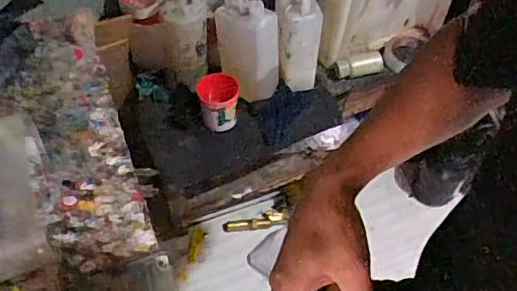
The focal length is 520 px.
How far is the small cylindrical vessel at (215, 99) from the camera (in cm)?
94.2
